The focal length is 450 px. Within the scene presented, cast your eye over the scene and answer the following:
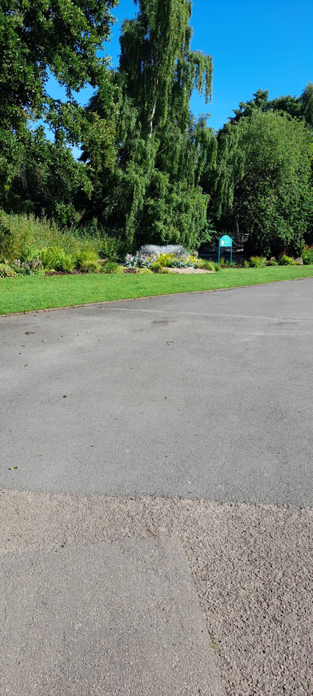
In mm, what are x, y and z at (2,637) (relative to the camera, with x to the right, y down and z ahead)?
(-671, 1258, 1979)

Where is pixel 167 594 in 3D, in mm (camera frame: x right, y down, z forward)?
(52, 1203, 2221)

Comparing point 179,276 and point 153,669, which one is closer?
point 153,669

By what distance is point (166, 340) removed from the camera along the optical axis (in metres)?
7.39

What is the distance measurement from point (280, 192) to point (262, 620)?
2942 cm

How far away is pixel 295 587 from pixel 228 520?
0.58m

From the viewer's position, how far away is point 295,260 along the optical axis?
30.3 meters

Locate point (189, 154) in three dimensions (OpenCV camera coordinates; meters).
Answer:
(1.60, -9.46, 22.28)

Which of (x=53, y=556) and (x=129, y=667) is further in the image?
(x=53, y=556)

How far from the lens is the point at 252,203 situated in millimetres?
28188

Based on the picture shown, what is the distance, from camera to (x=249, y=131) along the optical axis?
28.5 metres

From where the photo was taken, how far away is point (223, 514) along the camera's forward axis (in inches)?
112

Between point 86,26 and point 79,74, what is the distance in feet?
4.35

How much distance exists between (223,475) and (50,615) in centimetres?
157

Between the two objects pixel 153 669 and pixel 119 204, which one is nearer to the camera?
pixel 153 669

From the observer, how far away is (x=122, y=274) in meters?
16.9

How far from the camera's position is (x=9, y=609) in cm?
213

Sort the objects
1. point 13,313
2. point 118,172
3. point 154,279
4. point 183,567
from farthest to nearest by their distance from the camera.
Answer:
point 118,172, point 154,279, point 13,313, point 183,567

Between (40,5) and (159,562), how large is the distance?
1437 centimetres

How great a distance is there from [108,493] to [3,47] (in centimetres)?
1305

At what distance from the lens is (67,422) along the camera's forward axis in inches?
165

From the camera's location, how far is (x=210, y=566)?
2.40 m

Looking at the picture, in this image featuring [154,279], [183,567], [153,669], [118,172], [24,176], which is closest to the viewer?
[153,669]
